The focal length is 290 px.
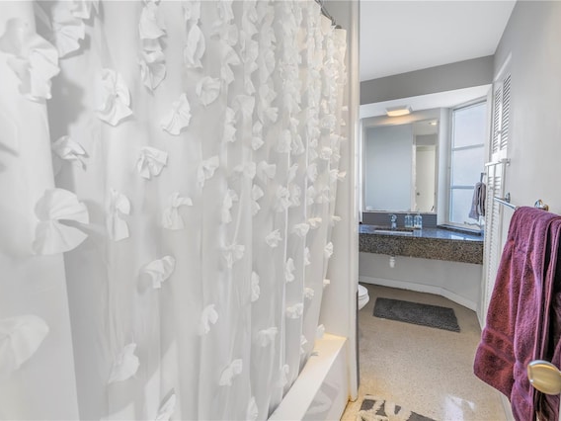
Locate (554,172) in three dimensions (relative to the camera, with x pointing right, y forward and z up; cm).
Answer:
(108, 113, 15)

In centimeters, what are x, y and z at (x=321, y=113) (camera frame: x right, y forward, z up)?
(19, 133, 45)

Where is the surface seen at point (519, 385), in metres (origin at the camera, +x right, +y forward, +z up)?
(0.82, 0.97, -0.60)

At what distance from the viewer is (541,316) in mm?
856

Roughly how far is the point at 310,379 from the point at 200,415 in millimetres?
675

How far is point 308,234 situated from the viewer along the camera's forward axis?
1370 mm

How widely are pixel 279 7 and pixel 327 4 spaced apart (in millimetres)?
766

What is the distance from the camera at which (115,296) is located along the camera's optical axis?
541mm

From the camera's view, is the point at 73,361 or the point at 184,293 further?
the point at 184,293

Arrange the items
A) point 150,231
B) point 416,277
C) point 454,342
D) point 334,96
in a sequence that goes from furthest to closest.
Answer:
point 416,277, point 454,342, point 334,96, point 150,231

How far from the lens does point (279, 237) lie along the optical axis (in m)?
1.02

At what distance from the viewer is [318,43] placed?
1.25m

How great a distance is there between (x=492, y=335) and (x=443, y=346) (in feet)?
4.21

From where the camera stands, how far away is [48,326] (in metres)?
0.42

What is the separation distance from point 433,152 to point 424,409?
265 cm

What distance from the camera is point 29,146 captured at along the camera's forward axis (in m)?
0.39

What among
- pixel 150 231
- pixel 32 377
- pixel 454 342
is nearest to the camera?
pixel 32 377

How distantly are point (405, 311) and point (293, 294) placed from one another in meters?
2.15

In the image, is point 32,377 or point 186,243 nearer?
point 32,377

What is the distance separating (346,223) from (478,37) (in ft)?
6.38

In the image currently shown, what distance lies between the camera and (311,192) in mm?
1275

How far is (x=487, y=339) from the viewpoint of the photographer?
3.92ft

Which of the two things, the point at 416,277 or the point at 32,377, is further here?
the point at 416,277
